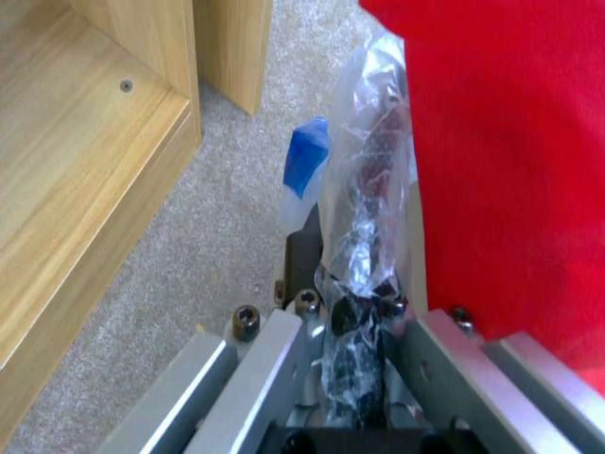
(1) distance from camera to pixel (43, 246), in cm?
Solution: It's about 30.8 centimetres away.
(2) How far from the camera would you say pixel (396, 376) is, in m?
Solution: Looks like 0.102 metres.
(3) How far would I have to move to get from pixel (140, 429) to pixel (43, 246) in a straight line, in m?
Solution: Somewhere around 0.334 metres.
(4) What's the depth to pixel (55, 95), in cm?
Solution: About 36.0 centimetres from the camera.
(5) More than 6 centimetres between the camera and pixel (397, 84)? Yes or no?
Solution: yes
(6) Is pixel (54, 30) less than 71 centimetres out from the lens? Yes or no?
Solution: yes
